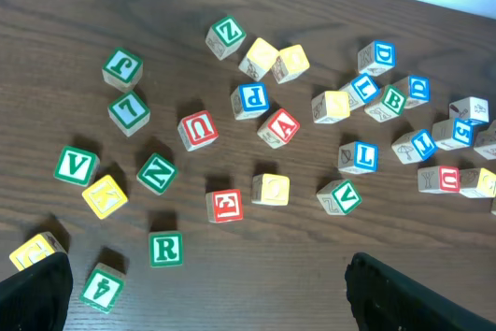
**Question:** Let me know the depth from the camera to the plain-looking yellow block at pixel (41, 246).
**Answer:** 0.257 m

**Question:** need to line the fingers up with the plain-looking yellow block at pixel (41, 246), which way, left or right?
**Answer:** left

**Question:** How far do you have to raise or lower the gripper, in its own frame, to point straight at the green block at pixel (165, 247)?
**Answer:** 0.121 m down

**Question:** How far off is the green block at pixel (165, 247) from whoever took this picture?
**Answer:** 0.281 m

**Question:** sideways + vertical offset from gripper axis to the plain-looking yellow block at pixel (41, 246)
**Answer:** 0.140 m to the left, 0.105 m down

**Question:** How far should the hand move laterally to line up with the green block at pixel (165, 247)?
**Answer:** 0.037 m to the left

